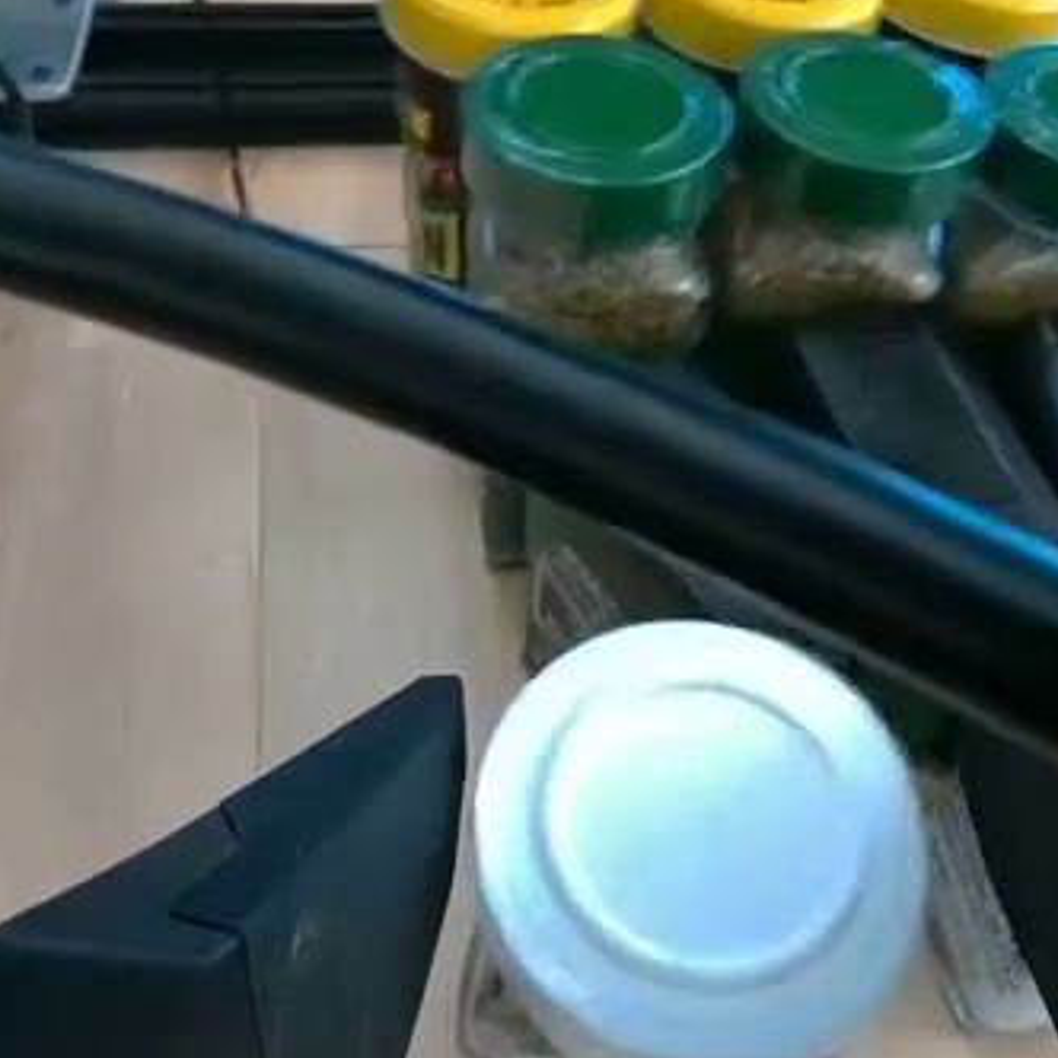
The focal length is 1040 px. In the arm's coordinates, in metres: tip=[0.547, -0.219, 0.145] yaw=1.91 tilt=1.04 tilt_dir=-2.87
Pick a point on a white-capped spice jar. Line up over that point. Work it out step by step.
White-capped spice jar: pixel (696, 842)
Where the gripper would land: (712, 721)
Error right in the image ≈ -0.005 m
Error up in the image ≈ -0.016 m
Image right, in the arm's axes = (cos(yaw), sin(yaw)) = (cos(1.91), sin(1.91)) = (-0.333, 0.943)
Image up, in the arm's axes = (-sin(yaw), cos(yaw)) = (-0.943, -0.333)
Move = error right * image right + error up * image up = -0.005 * (-0.333, 0.943) + (-0.016) * (-0.943, -0.333) = (0.017, 0.001) m
Goal = tip + move = (0.547, -0.219) + (0.017, 0.001) = (0.564, -0.218) m
Length of the move = sqrt(0.017^2 + 0.001^2) = 0.017 m
Lined up before the move (within 0.02 m)? 0.017 < 0.02, so yes
